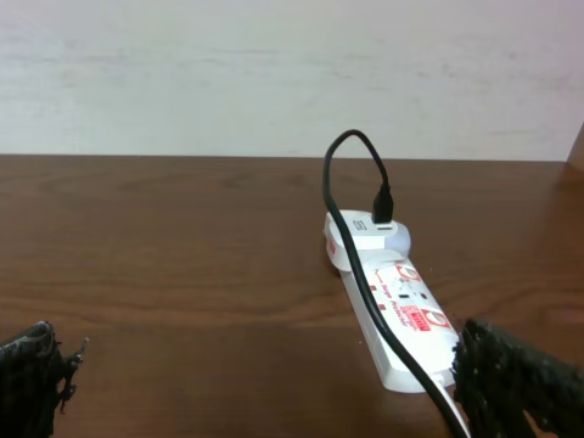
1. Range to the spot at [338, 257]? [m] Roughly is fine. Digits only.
0.35
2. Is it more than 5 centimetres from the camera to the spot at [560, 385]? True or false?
True.
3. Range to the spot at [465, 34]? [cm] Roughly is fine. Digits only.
56
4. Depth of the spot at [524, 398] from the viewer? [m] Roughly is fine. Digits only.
0.07
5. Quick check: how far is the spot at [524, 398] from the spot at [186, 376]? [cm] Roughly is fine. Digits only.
24
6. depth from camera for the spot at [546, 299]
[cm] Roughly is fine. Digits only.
38
